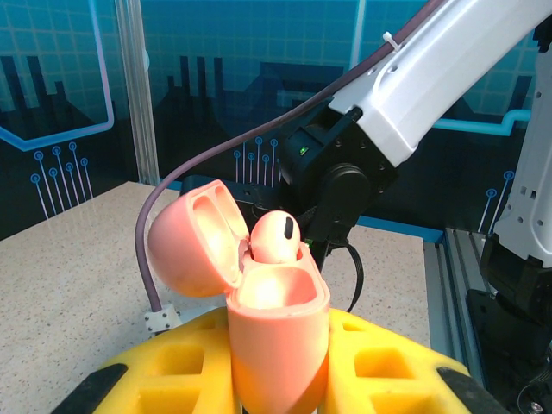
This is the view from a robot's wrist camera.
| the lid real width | 0.8 inches |
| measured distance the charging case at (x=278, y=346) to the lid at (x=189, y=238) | 1.0 inches |
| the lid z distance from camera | 2.3 inches |
